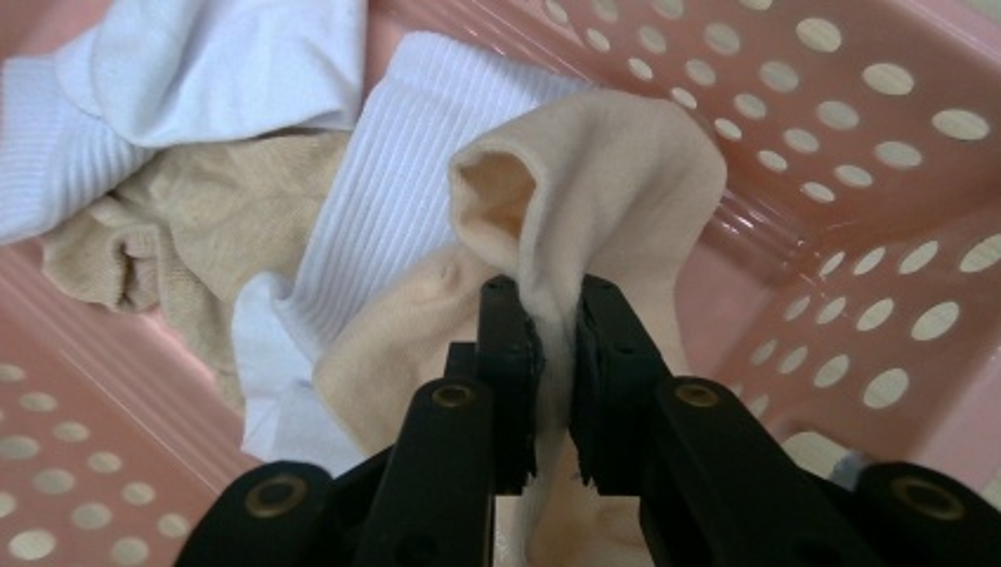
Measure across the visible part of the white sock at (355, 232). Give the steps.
True span ≈ 12.7 cm
Edges: (239, 374), (500, 57)
Apparent span = √((500 - 239)² + (374 - 57)²) = 411 px
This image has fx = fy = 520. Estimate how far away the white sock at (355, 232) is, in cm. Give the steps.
Depth = focal length · true span / apparent span = 520 · 12.7 / 411 = 16.1 cm
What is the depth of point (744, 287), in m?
0.160
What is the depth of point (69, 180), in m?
0.161
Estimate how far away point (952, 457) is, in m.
0.079
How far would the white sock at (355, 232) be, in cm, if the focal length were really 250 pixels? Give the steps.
Depth = focal length · true span / apparent span = 250 · 12.7 / 411 = 7.7 cm
